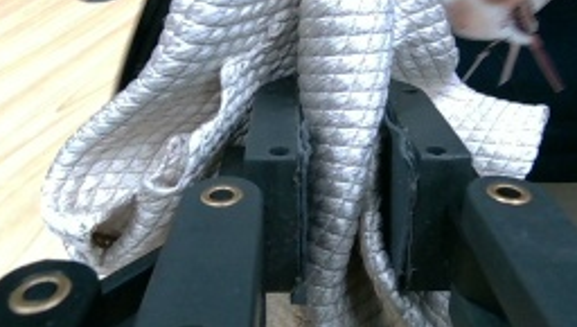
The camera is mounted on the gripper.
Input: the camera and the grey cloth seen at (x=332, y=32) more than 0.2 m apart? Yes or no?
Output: no
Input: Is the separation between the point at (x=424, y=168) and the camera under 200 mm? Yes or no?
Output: yes
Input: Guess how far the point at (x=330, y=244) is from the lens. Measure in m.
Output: about 0.09 m
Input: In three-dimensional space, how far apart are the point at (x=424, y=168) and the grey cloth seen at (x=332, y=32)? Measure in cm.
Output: about 3 cm
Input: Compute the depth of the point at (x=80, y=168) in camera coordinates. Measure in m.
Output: about 0.10 m
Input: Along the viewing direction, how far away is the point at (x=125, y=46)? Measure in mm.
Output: about 367 mm
